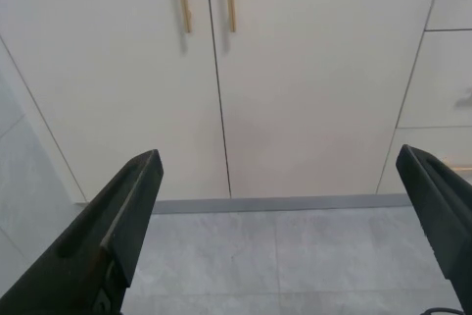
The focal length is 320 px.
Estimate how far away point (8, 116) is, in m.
0.647
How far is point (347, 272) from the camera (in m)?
0.846
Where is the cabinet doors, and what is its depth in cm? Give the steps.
Location: (224, 80)
Endpoints: (220, 94), (403, 94)
Apparent size = 403 - 220 = 183 px
Physical size ≈ 40.2 cm
Distance from the camera = focal length * physical size / apparent size = 320 * 40.2 / 183 = 70.3 cm
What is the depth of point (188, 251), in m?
0.904
